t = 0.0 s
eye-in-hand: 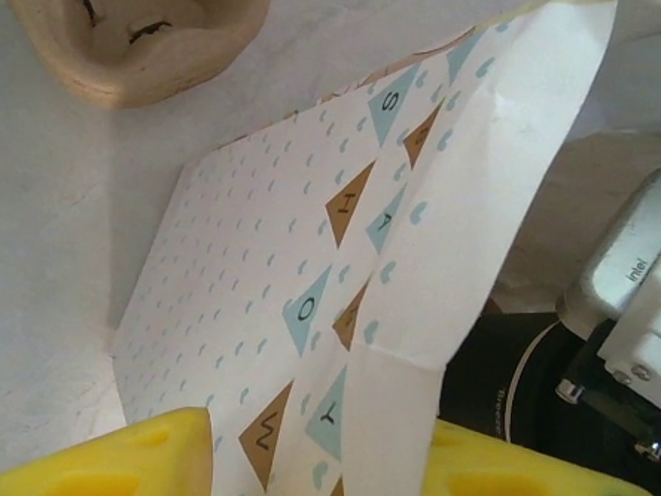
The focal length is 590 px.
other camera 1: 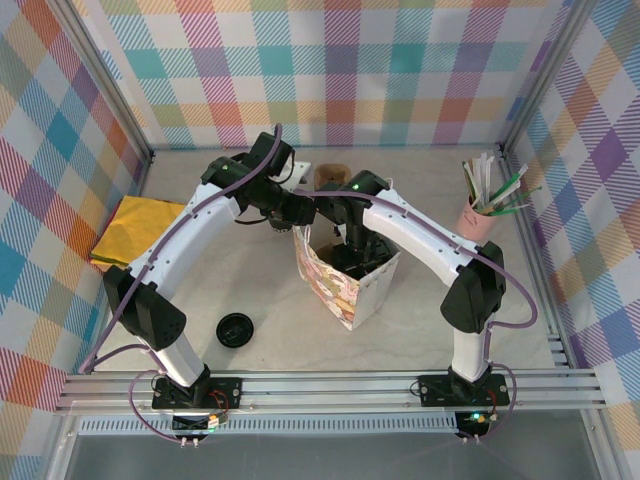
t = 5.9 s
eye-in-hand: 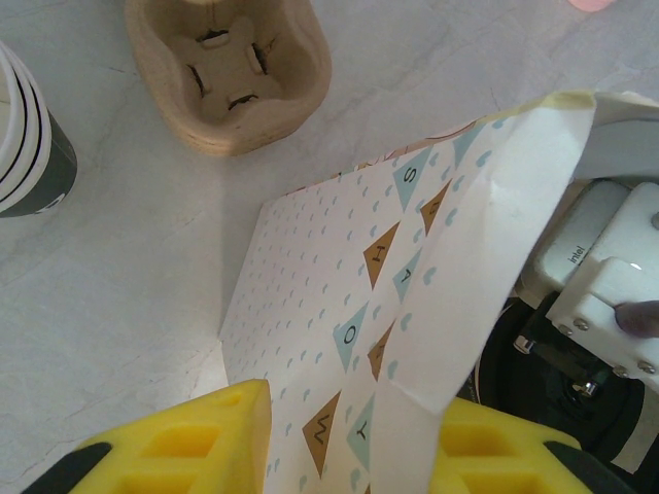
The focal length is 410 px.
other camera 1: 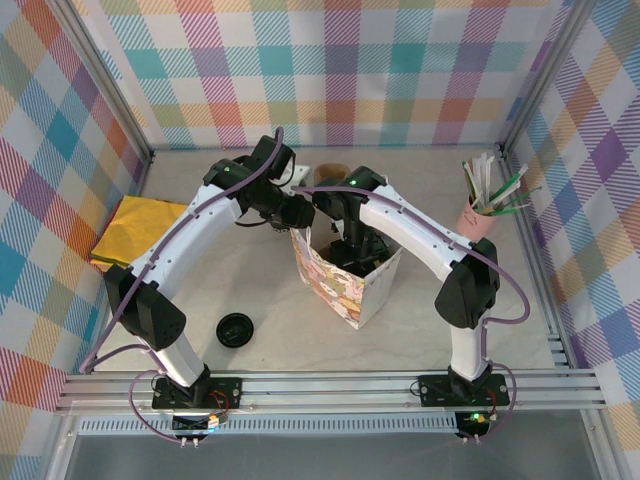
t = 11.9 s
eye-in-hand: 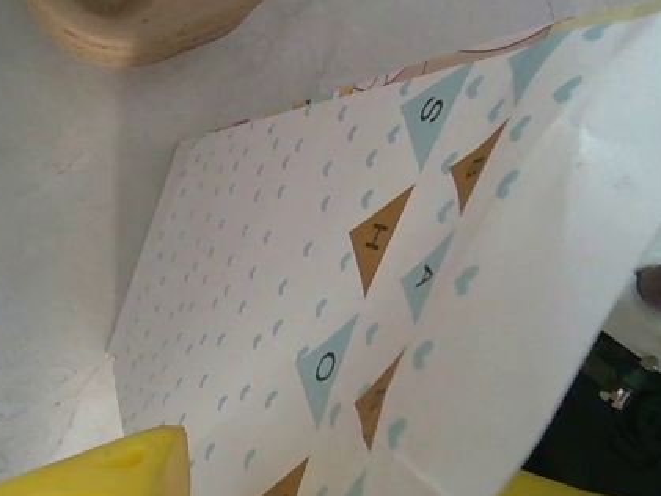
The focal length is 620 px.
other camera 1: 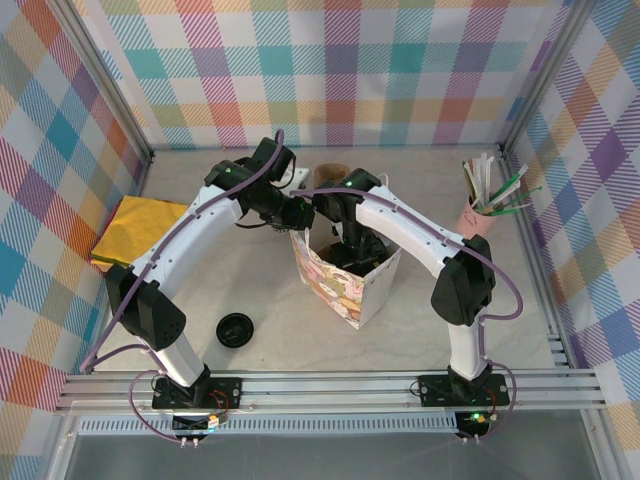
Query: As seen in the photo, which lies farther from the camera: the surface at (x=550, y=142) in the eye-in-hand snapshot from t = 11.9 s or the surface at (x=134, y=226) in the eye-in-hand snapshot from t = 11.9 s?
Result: surface at (x=134, y=226) in the eye-in-hand snapshot from t = 11.9 s
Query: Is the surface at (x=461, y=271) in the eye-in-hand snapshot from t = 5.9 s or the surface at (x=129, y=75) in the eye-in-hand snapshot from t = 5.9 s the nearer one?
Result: surface at (x=461, y=271) in the eye-in-hand snapshot from t = 5.9 s
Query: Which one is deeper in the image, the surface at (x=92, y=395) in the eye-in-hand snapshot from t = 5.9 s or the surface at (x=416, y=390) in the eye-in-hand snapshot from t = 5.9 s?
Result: surface at (x=92, y=395) in the eye-in-hand snapshot from t = 5.9 s
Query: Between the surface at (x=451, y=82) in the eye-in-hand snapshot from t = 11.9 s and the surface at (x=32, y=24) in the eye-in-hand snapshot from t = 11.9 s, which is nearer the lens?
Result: surface at (x=451, y=82) in the eye-in-hand snapshot from t = 11.9 s
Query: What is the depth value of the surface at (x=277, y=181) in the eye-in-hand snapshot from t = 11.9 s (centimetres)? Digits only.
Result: 15.9
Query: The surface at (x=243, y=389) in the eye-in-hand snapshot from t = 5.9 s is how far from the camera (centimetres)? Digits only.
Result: 8.2
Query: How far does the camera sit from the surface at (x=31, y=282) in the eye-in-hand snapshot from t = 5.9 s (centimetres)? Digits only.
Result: 26.5
